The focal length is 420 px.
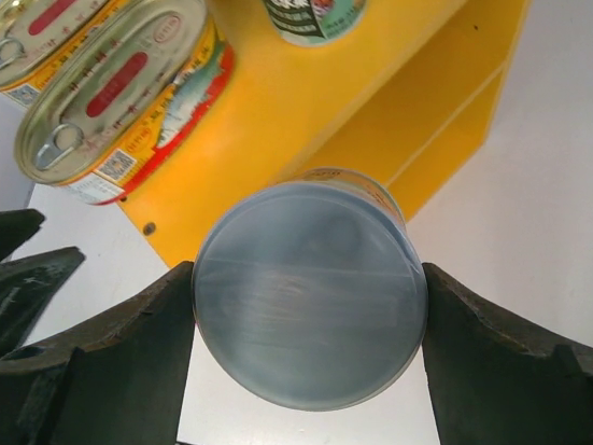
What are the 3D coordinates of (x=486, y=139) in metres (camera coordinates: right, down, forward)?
(0.267, -0.116, 0.576)

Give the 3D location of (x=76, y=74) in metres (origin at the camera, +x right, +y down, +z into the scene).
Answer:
(-0.135, -0.090, 0.262)

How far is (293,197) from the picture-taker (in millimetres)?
126

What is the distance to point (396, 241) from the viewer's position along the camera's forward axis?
123 mm

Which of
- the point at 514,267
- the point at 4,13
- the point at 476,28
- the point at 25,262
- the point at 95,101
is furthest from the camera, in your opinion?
the point at 514,267

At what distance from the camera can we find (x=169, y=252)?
253 mm

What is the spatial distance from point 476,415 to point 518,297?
480mm

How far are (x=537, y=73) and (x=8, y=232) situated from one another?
25.77 inches

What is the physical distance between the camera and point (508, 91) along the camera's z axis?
1.936ft

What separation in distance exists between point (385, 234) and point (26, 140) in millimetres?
235

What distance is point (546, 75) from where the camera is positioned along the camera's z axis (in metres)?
0.583

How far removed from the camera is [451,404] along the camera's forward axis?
0.352 ft

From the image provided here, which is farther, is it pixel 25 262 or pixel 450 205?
pixel 450 205

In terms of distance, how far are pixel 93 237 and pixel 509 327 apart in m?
0.729

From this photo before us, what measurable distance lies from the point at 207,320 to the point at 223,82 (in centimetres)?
18.1

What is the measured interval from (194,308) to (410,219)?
479 millimetres

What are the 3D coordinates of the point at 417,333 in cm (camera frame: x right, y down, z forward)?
(3.7, 3.4, 12.7)

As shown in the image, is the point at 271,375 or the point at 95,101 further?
the point at 95,101

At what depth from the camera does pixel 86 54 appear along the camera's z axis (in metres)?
0.265

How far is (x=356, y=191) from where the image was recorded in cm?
13.2

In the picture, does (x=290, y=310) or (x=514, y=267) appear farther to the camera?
(x=514, y=267)

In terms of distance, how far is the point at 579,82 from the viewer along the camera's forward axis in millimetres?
567

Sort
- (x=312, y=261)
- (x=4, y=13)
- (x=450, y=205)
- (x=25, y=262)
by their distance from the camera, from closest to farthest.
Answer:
(x=312, y=261)
(x=25, y=262)
(x=4, y=13)
(x=450, y=205)
